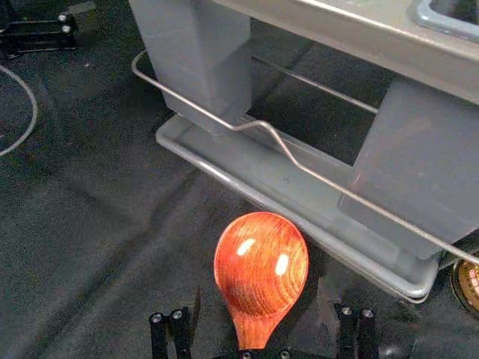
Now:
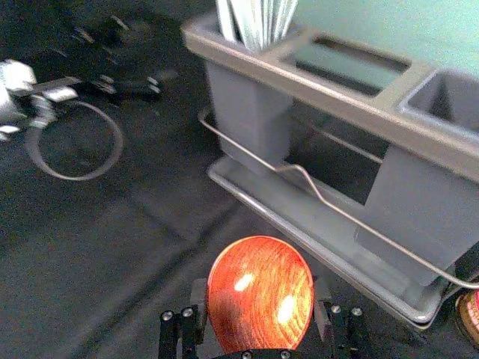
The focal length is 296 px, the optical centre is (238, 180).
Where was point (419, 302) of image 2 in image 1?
[413, 273]
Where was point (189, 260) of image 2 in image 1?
[141, 248]
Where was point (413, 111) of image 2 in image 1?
[440, 19]
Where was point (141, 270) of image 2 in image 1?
[82, 266]
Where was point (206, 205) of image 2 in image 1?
[158, 177]
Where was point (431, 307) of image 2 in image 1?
[428, 280]
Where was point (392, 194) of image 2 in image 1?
[392, 153]
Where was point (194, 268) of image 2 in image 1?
[148, 257]
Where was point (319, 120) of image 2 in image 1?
[287, 63]
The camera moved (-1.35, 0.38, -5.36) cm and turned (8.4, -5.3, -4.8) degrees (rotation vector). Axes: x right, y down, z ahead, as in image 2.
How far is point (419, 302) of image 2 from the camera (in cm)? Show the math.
Same point in image 1: (413, 273)
Lens distortion: small
With the camera's turn undone = (413, 273) rotated by (-8.4, 5.3, 4.8) degrees = (454, 349)
Disparity in y = 349 - 302 = 47 px
Pixels from centre = 349 - 180 = 169 px
Depth = (focal length * move down - pixels from centre * move ahead) / disparity = (296 * 0.38 - 169 * (-5.36)) / 47 = (112.48 - (-905.84)) / 47 = 1018.32 / 47 = 21.7 cm
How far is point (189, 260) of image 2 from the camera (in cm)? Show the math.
Same point in image 1: (141, 248)
Lens distortion: small
With the camera's turn undone = (141, 248) rotated by (-8.4, 5.3, 4.8) degrees = (160, 286)
Disparity in x = 160 - 189 = -29 px
Pixels from centre = 160 - 238 = -78 px
Depth = (focal length * move right - pixels from centre * move ahead) / disparity = (296 * (-1.35) - (-78) * (-5.36)) / (-29) = (-399.6 - 418.08) / (-29) = -817.68 / (-29) = 28.2 cm
